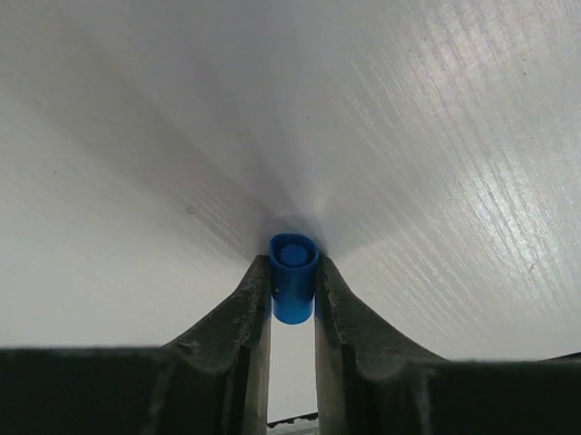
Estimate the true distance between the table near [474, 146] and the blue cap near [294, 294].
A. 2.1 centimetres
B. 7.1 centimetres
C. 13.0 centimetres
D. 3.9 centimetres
B. 7.1 centimetres
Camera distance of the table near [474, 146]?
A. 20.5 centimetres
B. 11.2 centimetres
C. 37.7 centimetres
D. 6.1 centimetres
B. 11.2 centimetres
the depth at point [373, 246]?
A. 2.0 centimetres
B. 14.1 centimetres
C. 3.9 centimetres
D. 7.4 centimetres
B. 14.1 centimetres
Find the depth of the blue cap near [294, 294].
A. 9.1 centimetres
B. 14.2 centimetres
B. 14.2 centimetres
